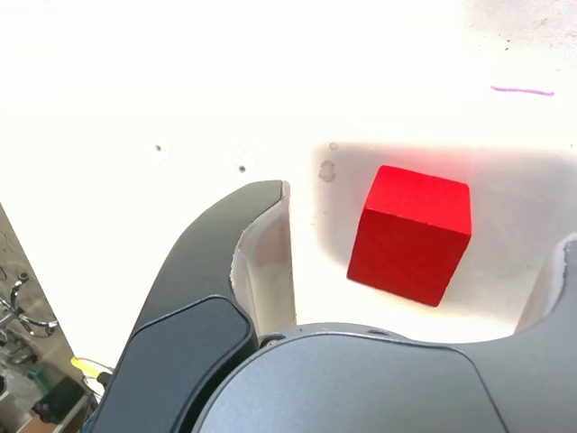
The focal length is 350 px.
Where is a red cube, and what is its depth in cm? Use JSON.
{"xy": [413, 234], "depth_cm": 13.6}
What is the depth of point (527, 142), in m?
0.140
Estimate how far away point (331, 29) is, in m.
0.146
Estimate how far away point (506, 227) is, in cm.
16.1
